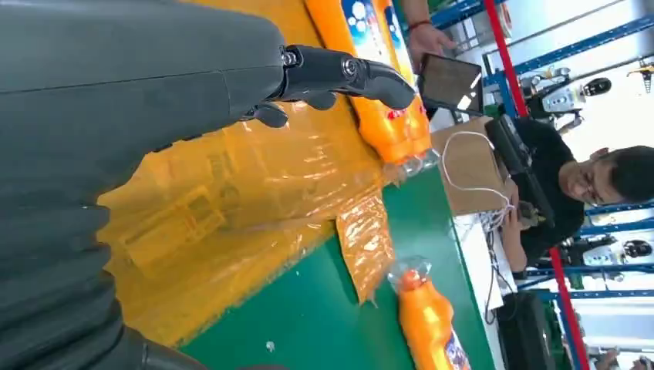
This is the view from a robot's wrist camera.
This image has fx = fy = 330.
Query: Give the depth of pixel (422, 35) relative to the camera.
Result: ~0.91 metres.
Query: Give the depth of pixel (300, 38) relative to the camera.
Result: ~0.44 metres.
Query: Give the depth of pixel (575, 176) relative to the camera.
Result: ~1.16 metres.
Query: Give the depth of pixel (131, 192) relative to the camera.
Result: ~0.23 metres.
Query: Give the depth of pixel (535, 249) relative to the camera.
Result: ~1.24 metres.
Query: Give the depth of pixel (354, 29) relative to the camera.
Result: ~0.44 metres.
